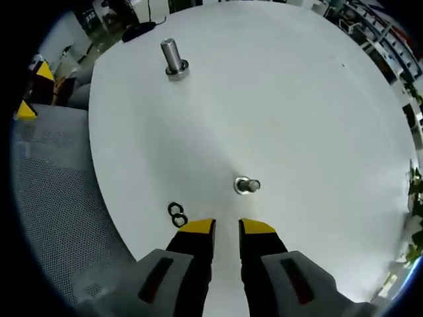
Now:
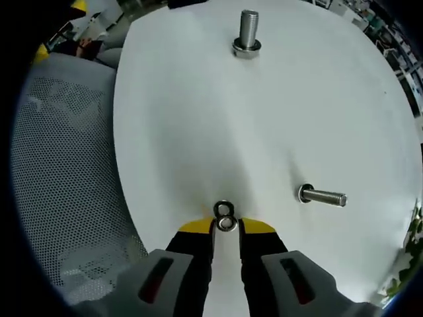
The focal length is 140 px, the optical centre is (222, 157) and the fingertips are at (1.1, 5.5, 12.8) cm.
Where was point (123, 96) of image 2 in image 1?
[95, 133]
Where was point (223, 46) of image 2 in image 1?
[159, 73]
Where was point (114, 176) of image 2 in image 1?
[100, 200]
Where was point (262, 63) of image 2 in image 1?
[195, 79]
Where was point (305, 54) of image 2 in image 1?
[237, 56]
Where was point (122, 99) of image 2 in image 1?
[95, 136]
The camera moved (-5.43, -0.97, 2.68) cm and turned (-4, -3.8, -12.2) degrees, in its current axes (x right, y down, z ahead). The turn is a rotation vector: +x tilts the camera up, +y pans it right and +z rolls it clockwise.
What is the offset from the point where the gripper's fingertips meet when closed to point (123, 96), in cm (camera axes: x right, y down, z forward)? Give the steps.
Match in image 1: (95, 133)
Lens distortion: too large to triangulate
Estimated depth ≈ 14.5 cm
Right of the camera ≈ -13.7 cm
Down from the camera ≈ -8.6 cm
Offset = (right, down, depth) - fingertips = (-13.7, -8.6, 14.5) - (1.1, 5.5, 12.8) = (-14.8, -14.1, 1.7) cm
Would closing now pinch that exact spot? no
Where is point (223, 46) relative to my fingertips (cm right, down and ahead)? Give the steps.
Match in image 1: (159, 73)
Lens distortion: too large to triangulate
Estimated depth ≈ 14.8 cm
Right of the camera ≈ 0.2 cm
Down from the camera ≈ -15.3 cm
Offset = (right, down, depth) - fingertips = (0.2, -15.3, 14.8) - (1.1, 5.5, 12.8) = (-0.9, -20.8, 2.0) cm
Would closing now pinch that exact spot? no
